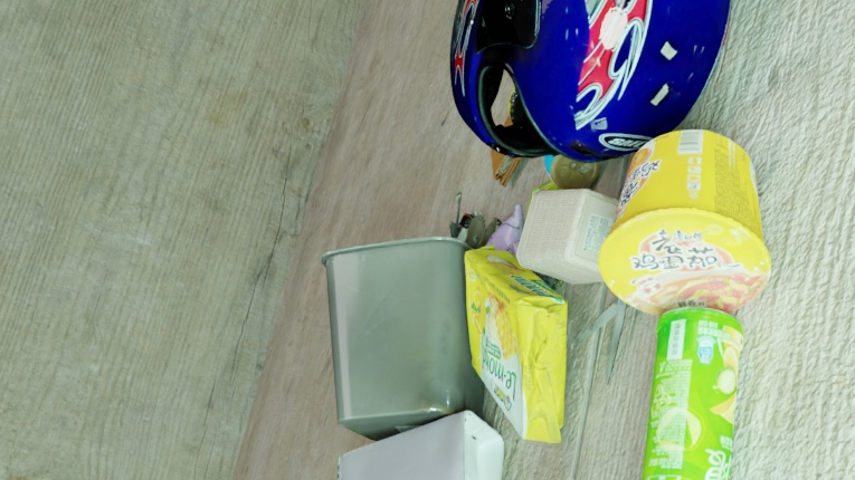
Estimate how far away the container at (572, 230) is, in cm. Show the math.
Endpoints: (585, 188), (565, 282)
Actual size ≈ 10.2 cm
Size in pixels = √((585 - 565)² + (282 - 188)²) = 96 px
Focal length ≈ 1030 px
Depth = focal length · actual size / size in pixels = 1030 · 10.2 / 96 = 109.4 cm
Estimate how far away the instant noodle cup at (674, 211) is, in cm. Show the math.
Endpoints: (686, 129), (686, 305)
Actual size ≈ 14.7 cm
Size in pixels = 305 - 129 = 176 px
Depth = focal length · actual size / size in pixels = 1030 · 14.7 / 176 = 86.0 cm
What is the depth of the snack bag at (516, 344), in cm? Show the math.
Endpoints: (513, 254), (522, 438)
Actual size ≈ 20.5 cm
Size in pixels = √((522 - 513)² + (438 - 254)²) = 184 px
Depth = focal length · actual size / size in pixels = 1030 · 20.5 / 184 = 114.8 cm
